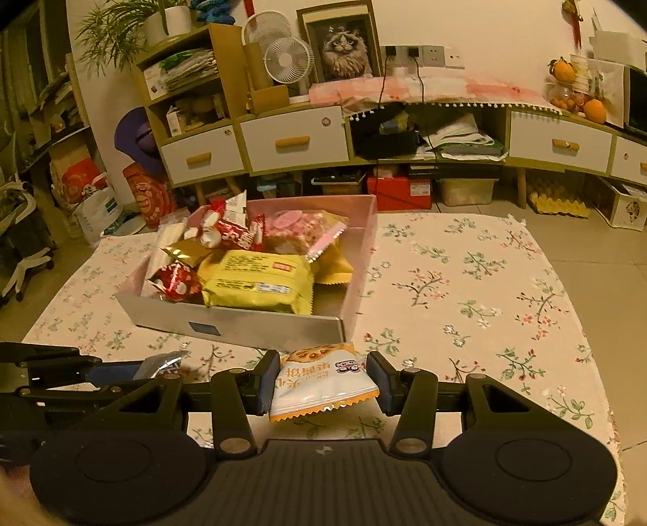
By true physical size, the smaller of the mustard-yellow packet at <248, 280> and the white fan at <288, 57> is the mustard-yellow packet.
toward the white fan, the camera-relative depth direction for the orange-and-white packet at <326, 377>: farther
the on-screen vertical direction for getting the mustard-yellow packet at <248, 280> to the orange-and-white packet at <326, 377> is down
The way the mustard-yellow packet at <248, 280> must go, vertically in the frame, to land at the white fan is up.
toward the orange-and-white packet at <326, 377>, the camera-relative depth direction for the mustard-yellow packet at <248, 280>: closer
